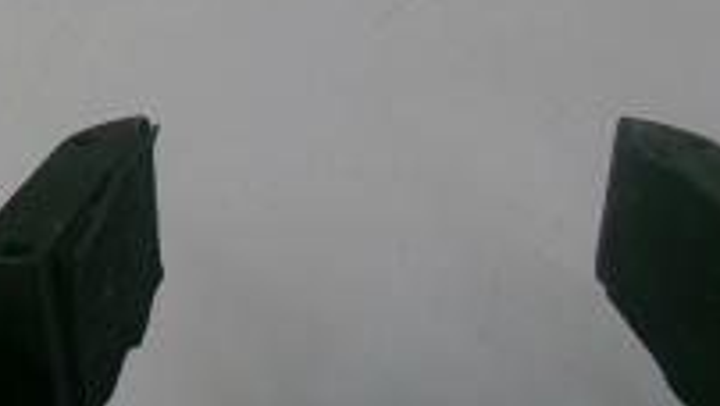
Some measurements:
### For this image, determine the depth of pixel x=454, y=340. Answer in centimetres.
Close to 15.7 centimetres.

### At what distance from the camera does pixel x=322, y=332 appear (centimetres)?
That's 15.8 centimetres.

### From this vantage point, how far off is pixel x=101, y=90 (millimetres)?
It's 209 millimetres away.

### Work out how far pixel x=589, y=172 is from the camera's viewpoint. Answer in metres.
0.185 metres, roughly.

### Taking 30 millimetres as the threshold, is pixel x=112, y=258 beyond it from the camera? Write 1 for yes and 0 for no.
1

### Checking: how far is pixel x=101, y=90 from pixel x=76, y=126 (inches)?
I'd say 0.6 inches.

